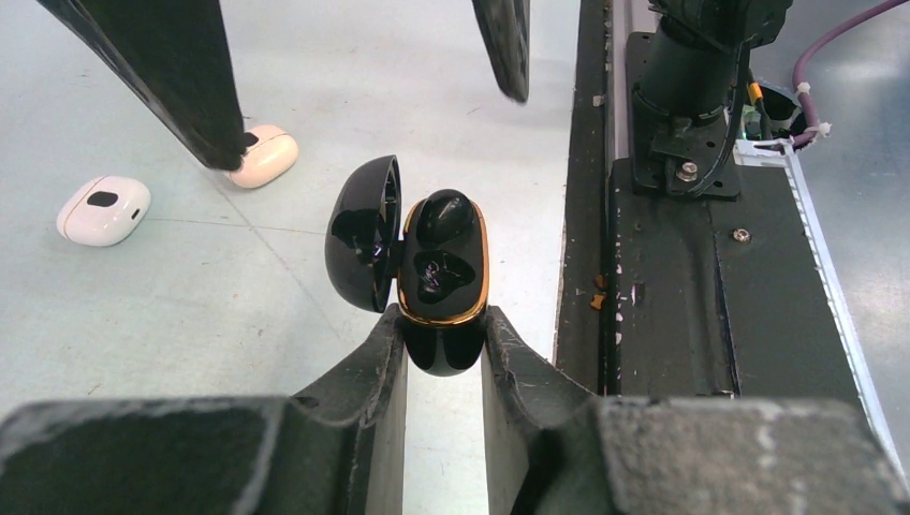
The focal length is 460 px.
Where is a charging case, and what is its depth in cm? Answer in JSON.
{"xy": [102, 214], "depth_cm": 29.4}
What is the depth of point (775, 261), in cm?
27.8
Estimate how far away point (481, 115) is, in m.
0.377
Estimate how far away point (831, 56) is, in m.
0.406
